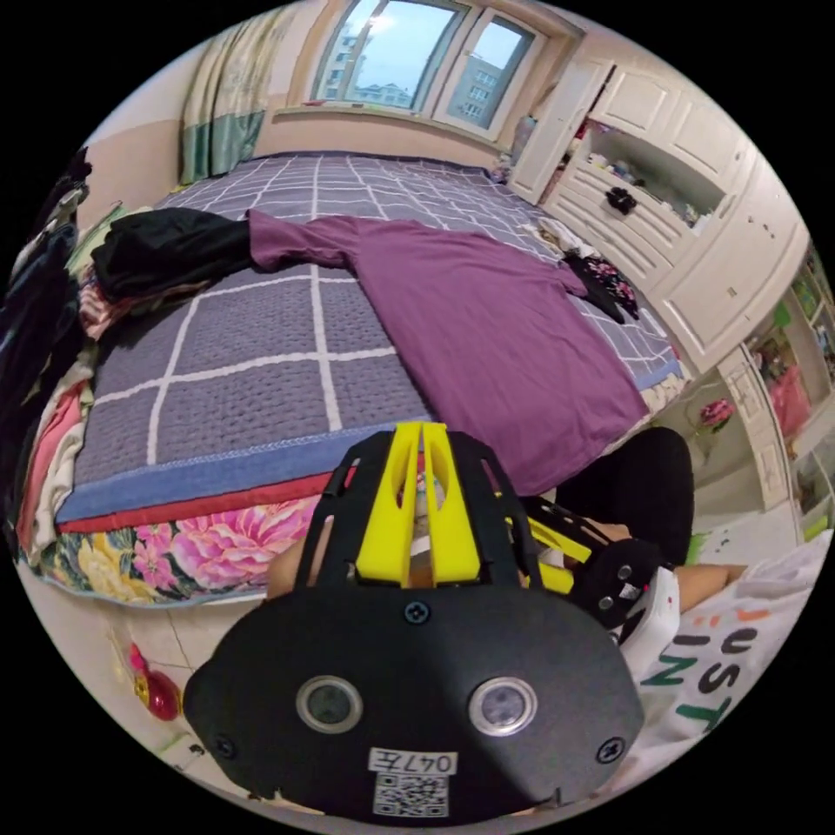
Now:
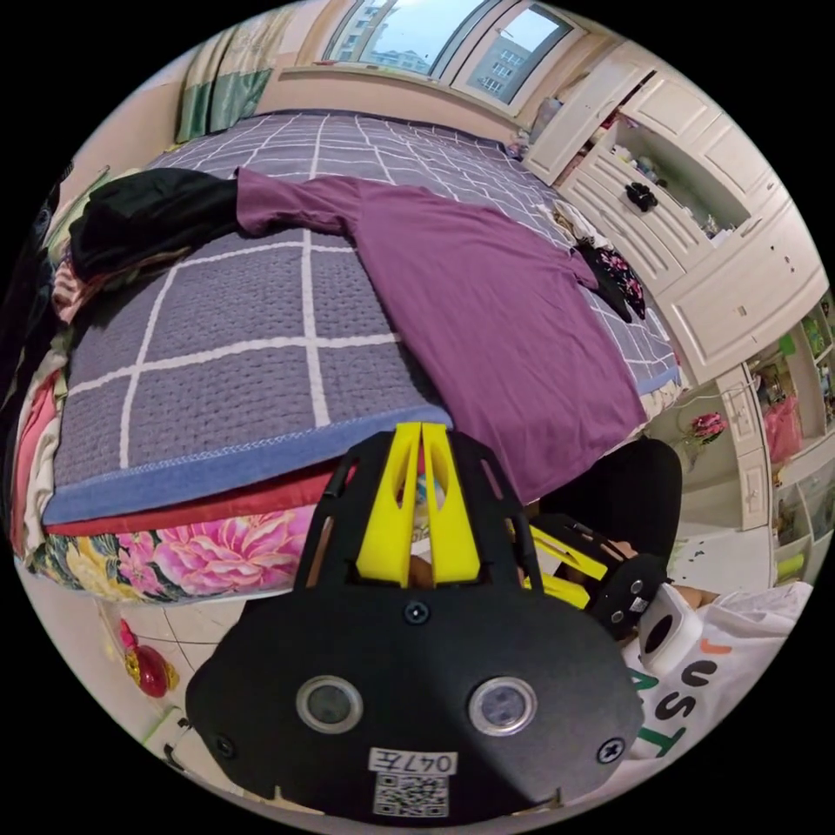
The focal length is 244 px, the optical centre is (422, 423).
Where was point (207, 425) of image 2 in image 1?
[233, 426]
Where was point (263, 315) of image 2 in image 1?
[281, 335]
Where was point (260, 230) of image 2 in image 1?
[273, 266]
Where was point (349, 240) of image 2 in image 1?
[351, 272]
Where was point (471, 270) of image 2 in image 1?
[462, 290]
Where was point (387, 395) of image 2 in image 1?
[391, 399]
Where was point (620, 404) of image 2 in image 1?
[619, 398]
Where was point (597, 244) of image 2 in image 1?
[583, 254]
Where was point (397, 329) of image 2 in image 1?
[397, 344]
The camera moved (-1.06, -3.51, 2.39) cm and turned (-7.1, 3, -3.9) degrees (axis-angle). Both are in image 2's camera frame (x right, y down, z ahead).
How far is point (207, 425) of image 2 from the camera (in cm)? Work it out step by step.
Match in image 1: (233, 426)
Lens distortion: too large to triangulate
Depth by eye ≈ 15.7 cm
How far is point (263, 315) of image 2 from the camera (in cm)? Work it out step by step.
Match in image 1: (281, 335)
Lens distortion: too large to triangulate
Depth by eye ≈ 20.5 cm
